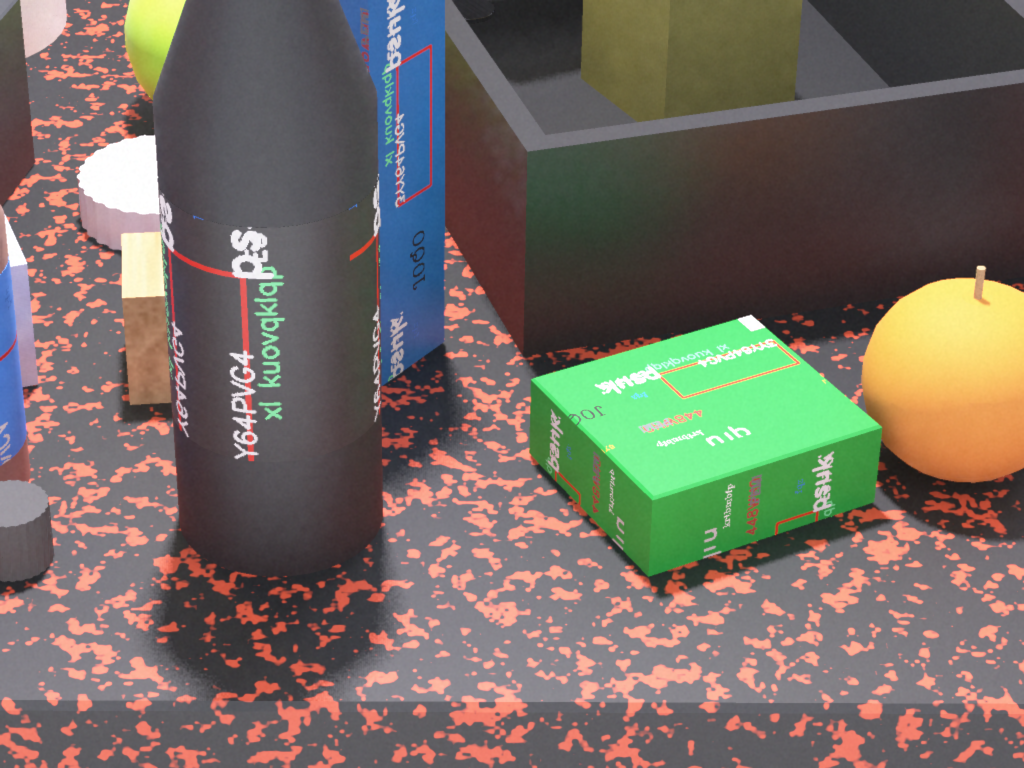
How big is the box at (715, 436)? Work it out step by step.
Actual size: about 8.8 cm
Opposite edges: (562, 487), (843, 394)
Size in the image = sqrt((843 - 562)^2 + (487 - 394)^2) = 296 px
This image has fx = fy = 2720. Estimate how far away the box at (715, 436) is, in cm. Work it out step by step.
Distance = focal length * actual size / size in the image = 2720 * 8.8 / 296 = 80.9 cm
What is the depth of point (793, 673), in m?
0.74
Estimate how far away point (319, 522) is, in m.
0.77
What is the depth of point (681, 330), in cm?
89.1
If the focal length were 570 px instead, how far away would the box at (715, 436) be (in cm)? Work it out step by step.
Distance = focal length * actual size / size in the image = 570 * 8.8 / 296 = 16.9 cm
